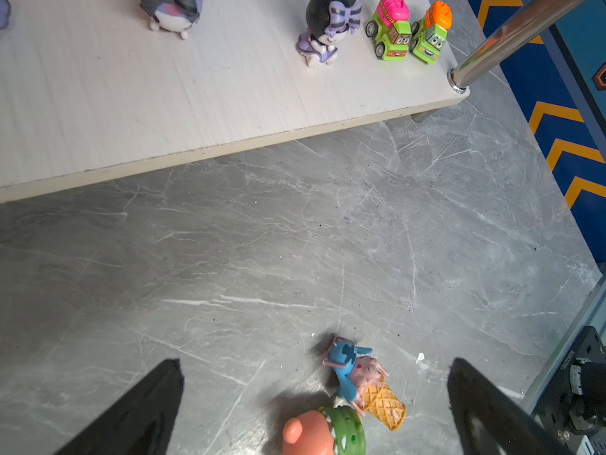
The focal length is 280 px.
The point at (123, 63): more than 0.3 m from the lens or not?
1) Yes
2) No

2

